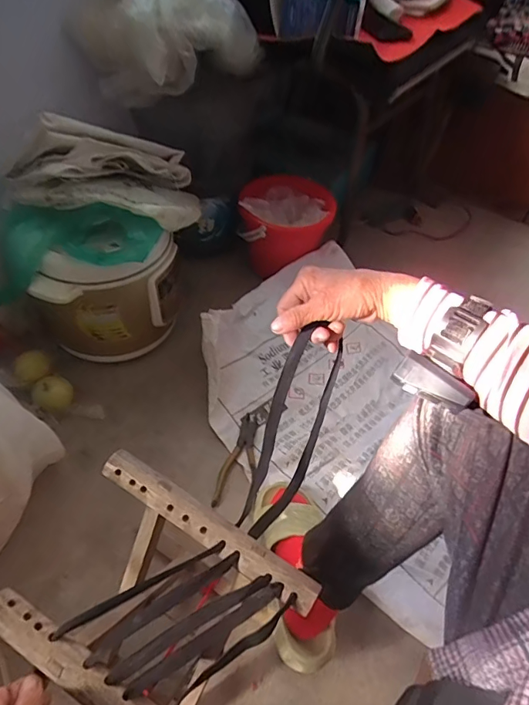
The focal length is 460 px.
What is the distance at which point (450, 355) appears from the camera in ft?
1.374

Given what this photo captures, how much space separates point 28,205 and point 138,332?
11.16 inches

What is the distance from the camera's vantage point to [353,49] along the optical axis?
2.643 ft

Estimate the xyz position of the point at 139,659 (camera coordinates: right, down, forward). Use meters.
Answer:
(-0.115, 0.283, 0.425)

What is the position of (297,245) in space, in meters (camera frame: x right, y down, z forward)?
(0.074, -0.240, 1.035)

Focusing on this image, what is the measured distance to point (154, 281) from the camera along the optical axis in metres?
0.818

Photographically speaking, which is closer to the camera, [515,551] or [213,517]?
[515,551]

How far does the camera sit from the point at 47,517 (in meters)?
0.736

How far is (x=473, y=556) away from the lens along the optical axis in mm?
394

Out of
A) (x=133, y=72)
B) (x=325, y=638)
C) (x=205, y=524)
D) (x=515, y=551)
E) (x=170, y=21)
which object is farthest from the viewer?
(x=133, y=72)

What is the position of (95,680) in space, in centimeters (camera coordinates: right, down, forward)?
(-15.1, 29.4, 41.1)

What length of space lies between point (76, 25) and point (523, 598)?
1.049 metres

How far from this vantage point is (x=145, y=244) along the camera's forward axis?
2.439ft

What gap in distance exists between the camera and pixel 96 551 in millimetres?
720

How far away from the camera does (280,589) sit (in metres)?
0.467

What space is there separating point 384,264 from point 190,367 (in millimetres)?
755

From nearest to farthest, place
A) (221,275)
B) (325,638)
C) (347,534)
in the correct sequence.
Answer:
(347,534) → (325,638) → (221,275)

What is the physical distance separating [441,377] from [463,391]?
0.074ft

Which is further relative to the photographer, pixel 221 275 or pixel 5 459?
pixel 221 275

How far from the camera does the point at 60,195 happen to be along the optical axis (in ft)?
2.344

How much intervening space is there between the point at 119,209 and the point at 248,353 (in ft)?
1.245

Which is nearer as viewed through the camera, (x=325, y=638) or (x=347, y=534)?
(x=347, y=534)

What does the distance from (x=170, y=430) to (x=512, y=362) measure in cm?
62.7
